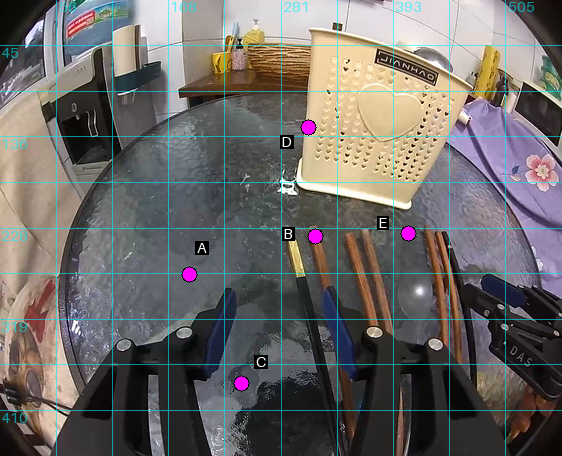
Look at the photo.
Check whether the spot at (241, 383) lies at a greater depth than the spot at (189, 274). No.
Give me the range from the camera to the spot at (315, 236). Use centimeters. 17.2
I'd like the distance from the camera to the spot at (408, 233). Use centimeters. 19.1
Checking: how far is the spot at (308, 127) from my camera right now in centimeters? 16.6
